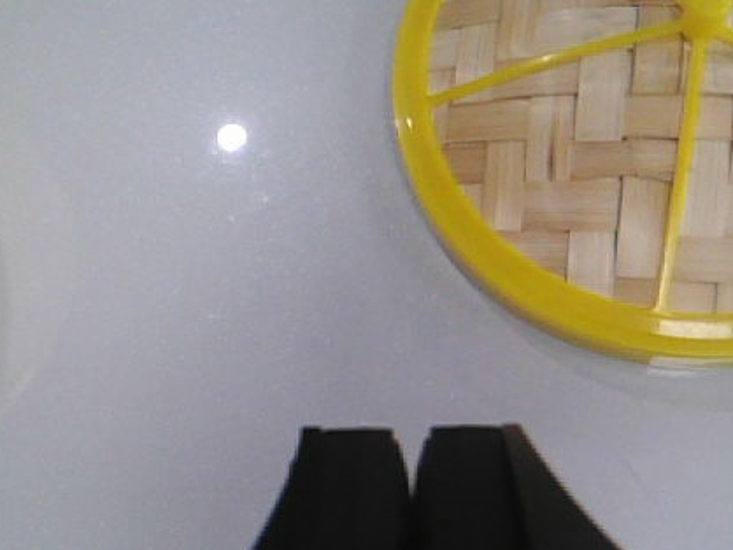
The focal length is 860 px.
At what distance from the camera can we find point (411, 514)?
0.10 metres

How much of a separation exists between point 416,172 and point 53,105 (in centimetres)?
16.3

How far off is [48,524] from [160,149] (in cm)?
14.9

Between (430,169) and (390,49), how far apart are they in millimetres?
70

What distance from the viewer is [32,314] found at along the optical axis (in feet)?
1.12

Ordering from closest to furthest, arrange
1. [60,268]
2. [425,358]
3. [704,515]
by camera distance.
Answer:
[704,515], [425,358], [60,268]

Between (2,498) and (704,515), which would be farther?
(2,498)

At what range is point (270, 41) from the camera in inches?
14.43

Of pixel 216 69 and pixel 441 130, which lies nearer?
pixel 441 130

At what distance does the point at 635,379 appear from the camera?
299mm

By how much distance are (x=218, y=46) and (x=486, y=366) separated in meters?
0.18

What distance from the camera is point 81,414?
326 millimetres

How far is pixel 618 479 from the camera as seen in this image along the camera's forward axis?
0.29 m

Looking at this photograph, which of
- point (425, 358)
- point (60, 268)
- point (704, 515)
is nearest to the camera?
point (704, 515)

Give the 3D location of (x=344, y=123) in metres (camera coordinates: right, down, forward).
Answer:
(-0.009, -0.061, 0.349)

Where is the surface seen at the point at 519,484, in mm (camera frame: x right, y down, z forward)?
(18, 24, 99)

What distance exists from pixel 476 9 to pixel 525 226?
0.300 feet

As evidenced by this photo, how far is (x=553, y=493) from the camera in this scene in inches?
3.79

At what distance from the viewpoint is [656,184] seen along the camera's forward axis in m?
0.29

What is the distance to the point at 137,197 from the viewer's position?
1.153 feet

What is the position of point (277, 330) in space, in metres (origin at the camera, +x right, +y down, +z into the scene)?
(-0.033, 0.021, 0.325)

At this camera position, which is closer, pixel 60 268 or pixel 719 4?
pixel 719 4

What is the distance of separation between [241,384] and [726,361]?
0.557 ft
